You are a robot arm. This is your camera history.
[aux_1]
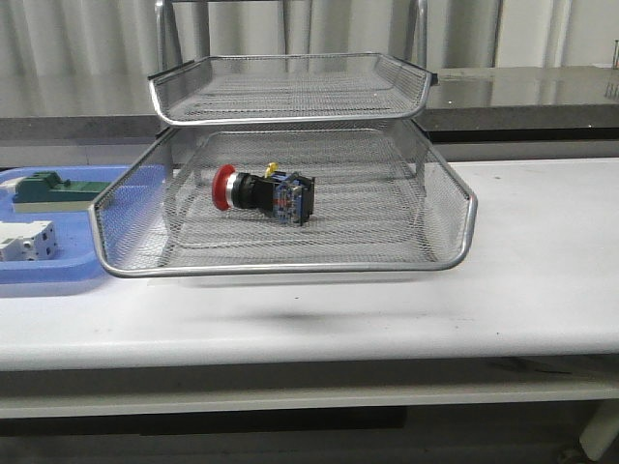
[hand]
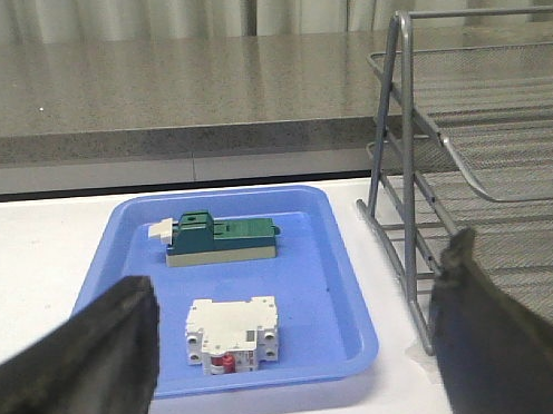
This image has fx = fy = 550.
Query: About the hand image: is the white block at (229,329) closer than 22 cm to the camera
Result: No.
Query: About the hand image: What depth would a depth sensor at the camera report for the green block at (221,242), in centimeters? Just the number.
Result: 60.1
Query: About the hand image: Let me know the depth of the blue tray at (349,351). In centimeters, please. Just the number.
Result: 47.2
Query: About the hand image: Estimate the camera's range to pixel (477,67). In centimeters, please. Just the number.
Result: 68.0
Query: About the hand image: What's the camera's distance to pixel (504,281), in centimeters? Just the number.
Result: 53.5
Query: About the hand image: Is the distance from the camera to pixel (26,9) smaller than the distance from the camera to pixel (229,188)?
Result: No.
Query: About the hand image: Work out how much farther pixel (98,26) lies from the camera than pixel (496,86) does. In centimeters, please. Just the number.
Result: 59.4
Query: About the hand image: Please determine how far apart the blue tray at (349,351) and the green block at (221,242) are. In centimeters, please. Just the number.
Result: 19.7
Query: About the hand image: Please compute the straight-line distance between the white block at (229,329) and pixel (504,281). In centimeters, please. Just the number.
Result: 27.4
